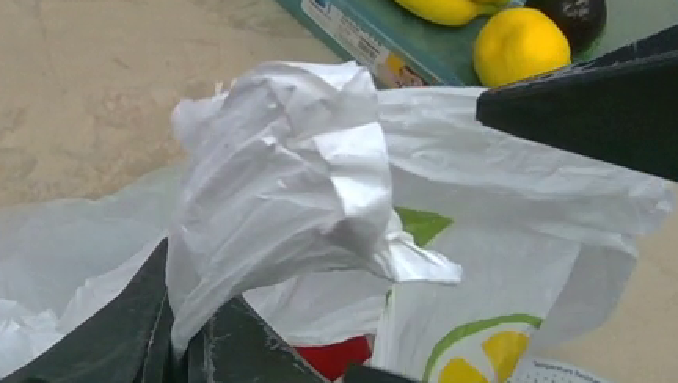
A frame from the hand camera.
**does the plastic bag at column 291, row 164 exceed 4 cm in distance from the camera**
yes

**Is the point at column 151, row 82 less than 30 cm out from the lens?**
no

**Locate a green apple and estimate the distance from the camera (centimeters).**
I don't see a green apple.

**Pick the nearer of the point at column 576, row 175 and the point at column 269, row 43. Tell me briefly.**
The point at column 576, row 175 is closest.

